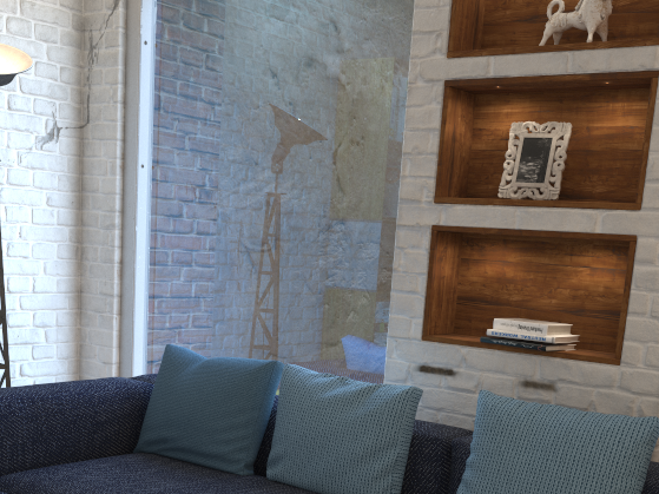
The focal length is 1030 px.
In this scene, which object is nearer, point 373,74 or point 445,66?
point 445,66

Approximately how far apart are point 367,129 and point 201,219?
0.89 metres

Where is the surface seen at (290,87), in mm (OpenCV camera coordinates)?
(-150, -588, 4163)

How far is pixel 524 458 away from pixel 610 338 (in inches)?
26.4

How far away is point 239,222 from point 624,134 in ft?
5.39

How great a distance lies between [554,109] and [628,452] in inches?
48.0

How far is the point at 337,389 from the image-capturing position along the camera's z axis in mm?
3226

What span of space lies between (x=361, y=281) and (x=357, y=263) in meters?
0.07

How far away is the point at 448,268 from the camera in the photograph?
3.50 m

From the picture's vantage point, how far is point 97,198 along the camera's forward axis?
4.68m

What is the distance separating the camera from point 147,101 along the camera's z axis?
462 cm

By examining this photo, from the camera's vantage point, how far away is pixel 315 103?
4.09 metres

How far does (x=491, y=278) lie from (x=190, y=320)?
1505 millimetres

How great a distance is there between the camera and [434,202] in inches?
135

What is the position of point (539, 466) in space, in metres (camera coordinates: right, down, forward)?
(0.56, 0.57, 2.68)

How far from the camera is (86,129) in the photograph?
473 centimetres

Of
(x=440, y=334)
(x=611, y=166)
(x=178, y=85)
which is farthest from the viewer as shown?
(x=178, y=85)

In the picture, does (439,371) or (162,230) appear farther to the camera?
(162,230)

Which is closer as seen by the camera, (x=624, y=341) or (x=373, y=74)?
(x=624, y=341)

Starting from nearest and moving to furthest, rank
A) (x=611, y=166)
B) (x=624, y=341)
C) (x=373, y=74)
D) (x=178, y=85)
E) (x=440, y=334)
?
(x=624, y=341) → (x=611, y=166) → (x=440, y=334) → (x=373, y=74) → (x=178, y=85)

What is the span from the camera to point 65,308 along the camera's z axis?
15.4 ft

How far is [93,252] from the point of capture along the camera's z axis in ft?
15.4

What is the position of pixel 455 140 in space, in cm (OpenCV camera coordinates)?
(40, -33, 348)
